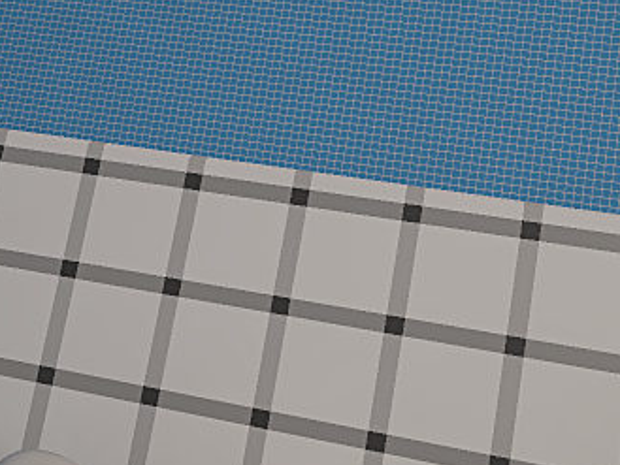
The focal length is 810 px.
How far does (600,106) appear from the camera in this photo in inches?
36.53

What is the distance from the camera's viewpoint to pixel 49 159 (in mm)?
306

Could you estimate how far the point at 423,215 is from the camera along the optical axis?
295mm

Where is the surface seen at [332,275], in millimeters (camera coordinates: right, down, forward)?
(8, 16, 292)

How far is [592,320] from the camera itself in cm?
28.5

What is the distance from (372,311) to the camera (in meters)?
0.289

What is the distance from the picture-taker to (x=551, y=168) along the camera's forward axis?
3.008 feet

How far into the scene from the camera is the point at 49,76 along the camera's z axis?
0.970 metres

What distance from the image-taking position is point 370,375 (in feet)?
0.933

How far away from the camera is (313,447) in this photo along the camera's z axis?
0.280 m
